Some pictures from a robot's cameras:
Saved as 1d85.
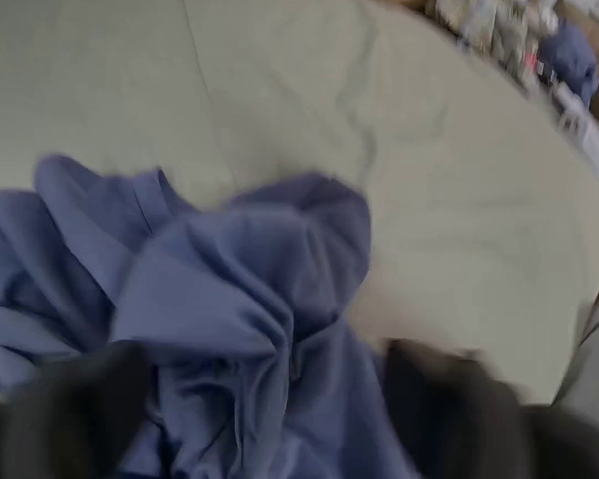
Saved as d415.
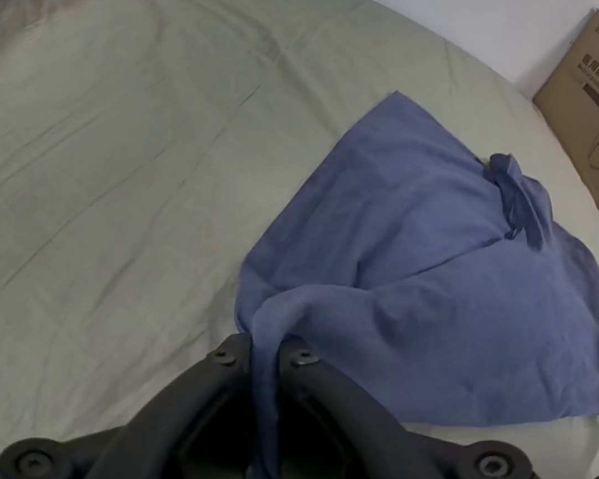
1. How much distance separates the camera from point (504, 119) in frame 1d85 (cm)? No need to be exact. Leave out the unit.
39
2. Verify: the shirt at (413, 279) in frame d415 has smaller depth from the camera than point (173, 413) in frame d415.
no
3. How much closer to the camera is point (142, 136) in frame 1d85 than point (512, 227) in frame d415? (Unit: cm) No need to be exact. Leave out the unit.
10
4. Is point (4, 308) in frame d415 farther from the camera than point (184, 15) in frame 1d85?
no
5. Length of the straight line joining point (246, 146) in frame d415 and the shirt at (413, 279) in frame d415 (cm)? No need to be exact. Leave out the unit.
17
